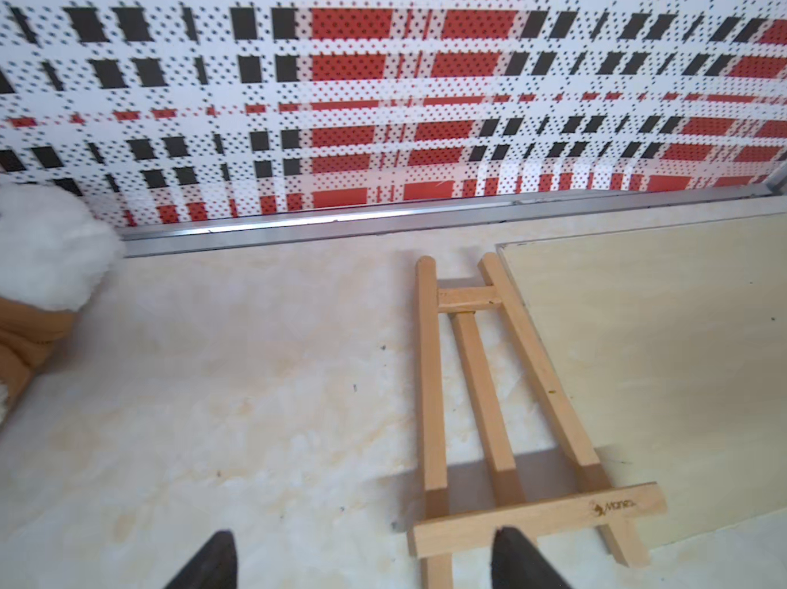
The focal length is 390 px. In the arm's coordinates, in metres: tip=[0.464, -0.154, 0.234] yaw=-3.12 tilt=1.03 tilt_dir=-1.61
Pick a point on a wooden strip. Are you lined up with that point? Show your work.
Wooden strip: pixel (459, 533)
Spot straight below the gripper: (332, 575)
Gap right in the picture: about 0.081 m
Gap up in the picture: about 0.022 m
Picture right, in the arm's axes = (cos(yaw), sin(yaw)) = (cos(-3.12), sin(-3.12)) = (-1.000, -0.022)
Picture up, in the arm's axes = (-sin(yaw), cos(yaw)) = (0.022, -1.000)
Move = gap right * picture right + gap up * picture up = 0.081 * (-1.000, -0.022) + 0.022 * (0.022, -1.000) = (-0.081, -0.024) m
Goal = tip + move = (0.464, -0.154) + (-0.081, -0.024) = (0.383, -0.178) m
Distance to move = sqrt((-0.081)^2 + (-0.024)^2) = 0.084 m
Lined up (within 0.02 m)? 0.084 >= 0.02, so no
